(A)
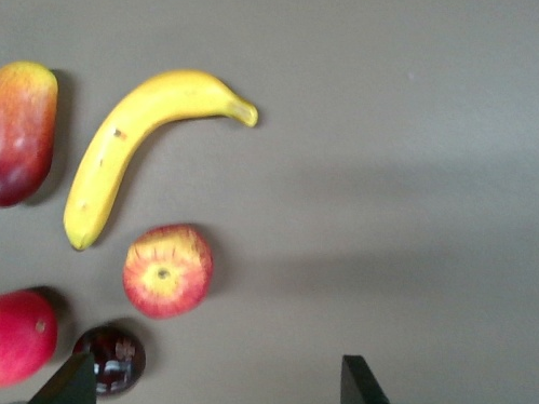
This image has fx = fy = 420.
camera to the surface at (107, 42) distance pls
35.6 cm or so.
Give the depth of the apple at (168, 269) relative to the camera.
Estimated at 30.5 cm.
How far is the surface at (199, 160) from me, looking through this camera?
It's roughly 36.4 cm from the lens.
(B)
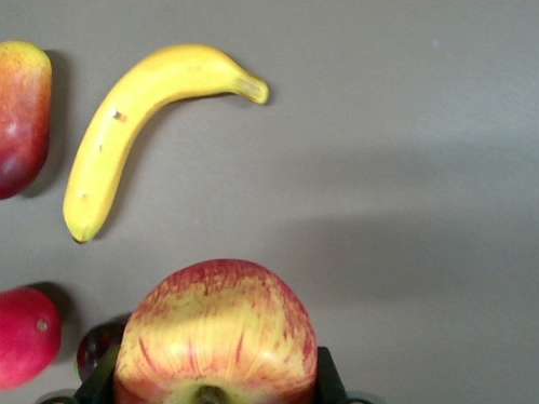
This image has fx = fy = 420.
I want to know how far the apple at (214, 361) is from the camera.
The depth is 11.5 cm.
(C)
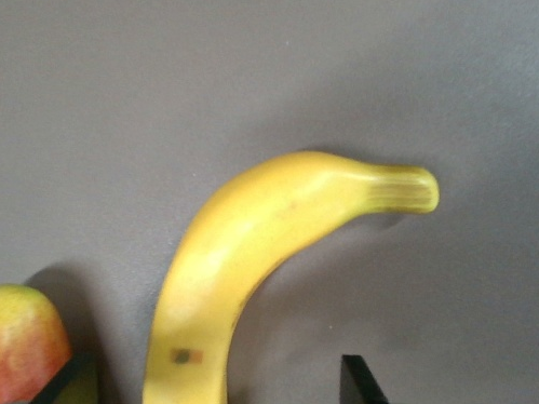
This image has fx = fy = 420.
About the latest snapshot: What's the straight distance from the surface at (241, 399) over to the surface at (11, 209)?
Looks like 14.6 cm.
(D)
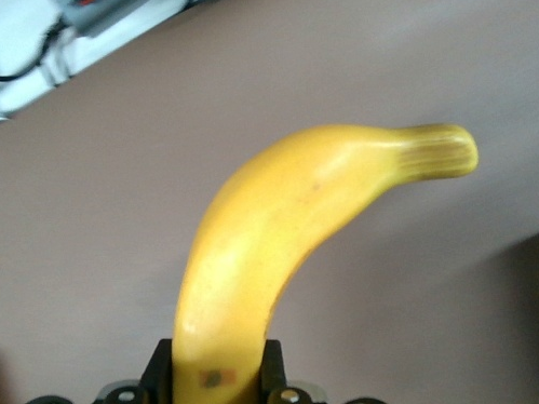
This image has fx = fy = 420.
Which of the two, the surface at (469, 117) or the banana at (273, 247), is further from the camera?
The surface at (469, 117) is further.
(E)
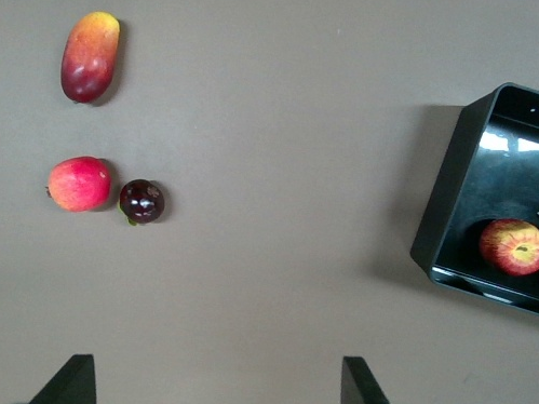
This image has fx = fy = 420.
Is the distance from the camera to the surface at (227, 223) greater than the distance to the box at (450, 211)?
yes
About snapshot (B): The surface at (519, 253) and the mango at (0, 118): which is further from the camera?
The surface at (519, 253) is further.
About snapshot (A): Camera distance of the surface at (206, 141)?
Looks like 36.3 cm.
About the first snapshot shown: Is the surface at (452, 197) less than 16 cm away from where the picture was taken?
no
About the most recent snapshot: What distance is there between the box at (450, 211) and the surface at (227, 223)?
Estimated: 29.0 cm.
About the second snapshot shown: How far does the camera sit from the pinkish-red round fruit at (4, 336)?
Somewhere near 28.5 cm.
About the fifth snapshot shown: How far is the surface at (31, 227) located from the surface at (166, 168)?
Around 22.4 cm, point to point.
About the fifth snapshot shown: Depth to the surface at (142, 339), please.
Its depth is about 61.4 cm.
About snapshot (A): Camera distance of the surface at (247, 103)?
Depth: 34.0 cm.
